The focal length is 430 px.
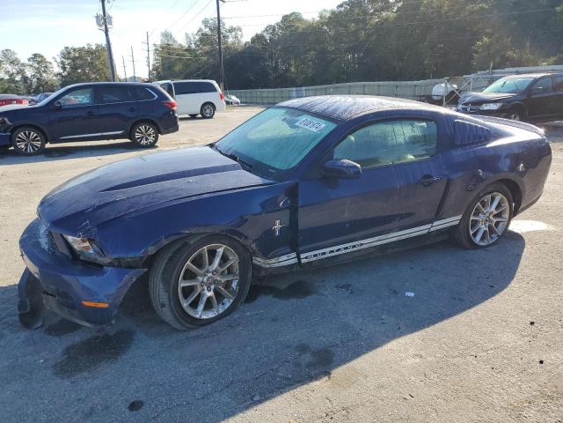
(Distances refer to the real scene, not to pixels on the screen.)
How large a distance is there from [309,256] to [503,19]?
1910 inches

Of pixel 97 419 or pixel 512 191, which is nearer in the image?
pixel 97 419

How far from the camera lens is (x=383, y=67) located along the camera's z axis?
198ft

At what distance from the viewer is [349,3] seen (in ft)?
232

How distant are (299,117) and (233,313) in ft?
5.98

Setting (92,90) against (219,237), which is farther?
(92,90)

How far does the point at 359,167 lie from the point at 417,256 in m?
1.52

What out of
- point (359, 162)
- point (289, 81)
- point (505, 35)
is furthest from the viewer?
point (289, 81)

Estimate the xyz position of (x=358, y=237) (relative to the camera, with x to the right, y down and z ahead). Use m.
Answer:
(0.64, 0.22, 3.56)

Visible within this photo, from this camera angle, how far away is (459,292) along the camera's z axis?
11.8 feet

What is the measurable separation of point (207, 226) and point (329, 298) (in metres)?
1.24

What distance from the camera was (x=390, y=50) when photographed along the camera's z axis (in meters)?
57.5

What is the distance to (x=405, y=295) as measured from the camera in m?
3.55

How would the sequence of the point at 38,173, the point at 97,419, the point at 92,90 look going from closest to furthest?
the point at 97,419, the point at 38,173, the point at 92,90

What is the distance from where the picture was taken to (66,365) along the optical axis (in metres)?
2.70

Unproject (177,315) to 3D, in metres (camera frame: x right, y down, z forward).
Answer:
(-0.72, 0.72, 2.94)

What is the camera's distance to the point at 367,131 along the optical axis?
3.59 metres

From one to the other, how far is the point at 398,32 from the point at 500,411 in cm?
6027

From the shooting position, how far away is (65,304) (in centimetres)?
274

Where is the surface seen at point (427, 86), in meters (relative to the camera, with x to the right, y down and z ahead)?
(10.12, -8.65, 29.80)

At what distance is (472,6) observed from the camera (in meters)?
46.4

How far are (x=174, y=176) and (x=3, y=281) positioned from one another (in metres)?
1.89

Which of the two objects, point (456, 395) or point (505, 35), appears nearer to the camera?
point (456, 395)
